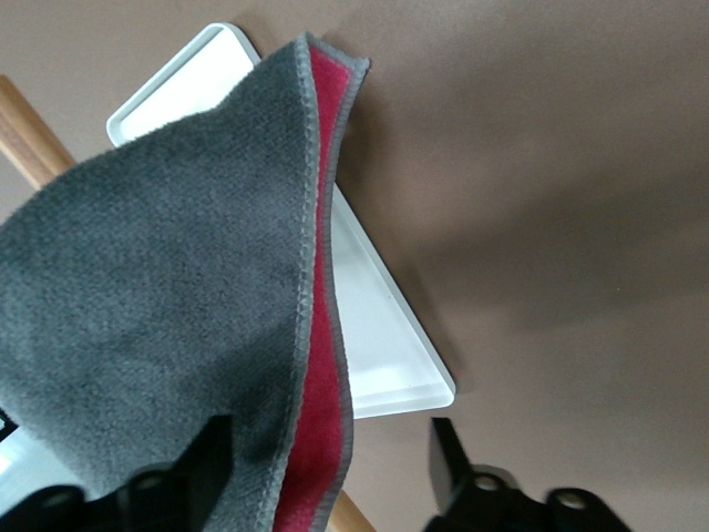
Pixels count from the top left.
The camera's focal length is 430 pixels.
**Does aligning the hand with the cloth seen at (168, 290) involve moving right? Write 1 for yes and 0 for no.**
0

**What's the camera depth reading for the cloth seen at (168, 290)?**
13.6 centimeters.

